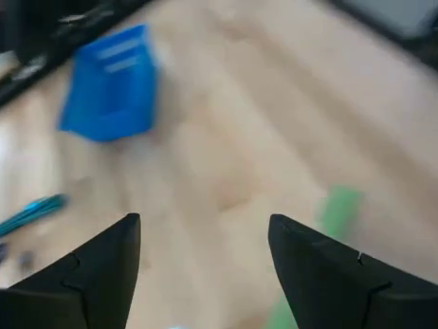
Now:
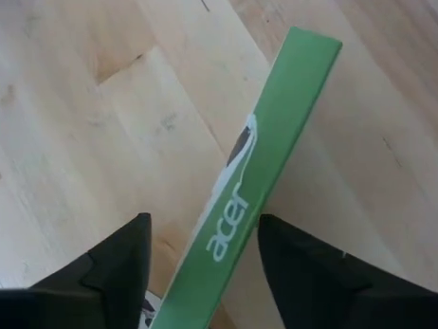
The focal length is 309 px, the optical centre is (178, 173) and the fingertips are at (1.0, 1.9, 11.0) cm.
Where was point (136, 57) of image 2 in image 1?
[247, 199]
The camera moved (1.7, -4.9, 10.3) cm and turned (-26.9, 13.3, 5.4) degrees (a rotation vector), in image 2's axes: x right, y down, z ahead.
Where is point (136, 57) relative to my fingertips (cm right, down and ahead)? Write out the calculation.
Match in image 1: (247, 199)
Lens distortion: small
With the camera's turn undone = (247, 199) rotated by (26.9, -13.3, -5.4) degrees = (170, 45)
Shift in x = 170 − 136 = 34 px
Pixels from centre = 170 − 178 = -8 px
Depth = (focal length × move right − pixels from centre × move ahead) ÷ shift = (309 × 1.7 − (-8) × 10.3) ÷ 34 = (525.3 − (-82.4)) ÷ 34 = 607.7 ÷ 34 = 17.9 cm
Right of the camera = (x − centre x) × depth ÷ focal length = (136 − 178) × 17.9 ÷ 309 = -2.4 cm
Down from the camera = (y − centre y) × depth ÷ focal length = (57 − 173) × 17.9 ÷ 309 = -6.7 cm
From the fingertips = (right, down, depth) − fingertips = (-2.4, -6.7, 17.9) − (1.0, 1.9, 11.0) = (-3.4, -8.6, 6.9) cm
Would the fingertips close on that exact spot? no
